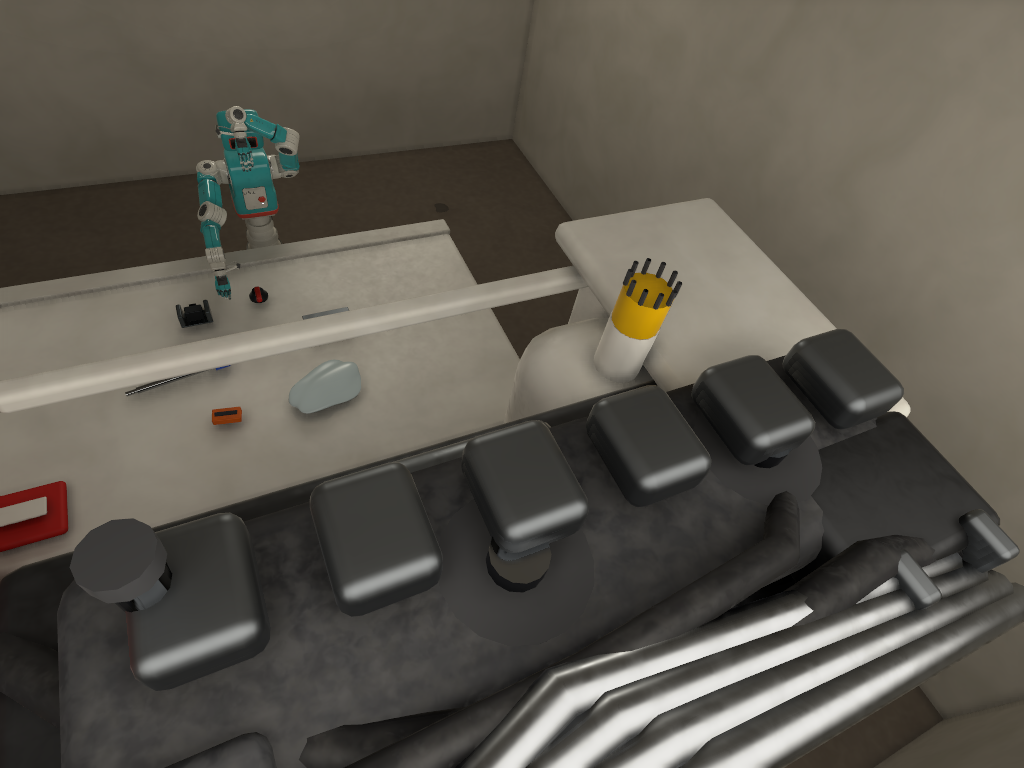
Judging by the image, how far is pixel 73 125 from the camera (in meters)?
3.459

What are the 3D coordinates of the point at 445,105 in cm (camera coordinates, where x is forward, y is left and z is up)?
(432.3, 47.3, 198.2)

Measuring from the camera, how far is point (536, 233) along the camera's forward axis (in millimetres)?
4101

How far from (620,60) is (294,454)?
276.8 centimetres

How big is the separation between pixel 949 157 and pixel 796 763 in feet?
7.420

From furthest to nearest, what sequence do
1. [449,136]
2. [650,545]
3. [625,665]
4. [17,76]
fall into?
[449,136], [17,76], [650,545], [625,665]

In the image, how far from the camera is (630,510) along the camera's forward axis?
1070 mm

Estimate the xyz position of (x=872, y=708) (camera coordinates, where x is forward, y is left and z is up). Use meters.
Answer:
(0.875, -0.520, -0.468)

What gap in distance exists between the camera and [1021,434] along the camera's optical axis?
6.561 feet

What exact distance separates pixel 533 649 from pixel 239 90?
390.7 centimetres

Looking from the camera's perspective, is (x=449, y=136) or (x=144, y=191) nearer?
(x=144, y=191)

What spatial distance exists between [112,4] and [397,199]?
175.9 centimetres

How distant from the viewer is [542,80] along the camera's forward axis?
4.158 m

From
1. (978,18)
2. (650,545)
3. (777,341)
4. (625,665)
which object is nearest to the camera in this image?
(625,665)

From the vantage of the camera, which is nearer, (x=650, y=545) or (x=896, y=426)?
(x=650, y=545)

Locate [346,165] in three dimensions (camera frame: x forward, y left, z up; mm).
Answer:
(4251, 1158, 1529)

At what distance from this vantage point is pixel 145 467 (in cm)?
193.1

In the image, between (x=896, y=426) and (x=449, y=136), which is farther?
(x=449, y=136)

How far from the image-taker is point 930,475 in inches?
48.02

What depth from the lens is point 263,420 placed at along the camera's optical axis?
2.098 meters

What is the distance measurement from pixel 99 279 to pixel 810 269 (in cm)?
287.3

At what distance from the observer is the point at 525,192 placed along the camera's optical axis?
4.369 m

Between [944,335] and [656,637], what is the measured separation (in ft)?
6.347
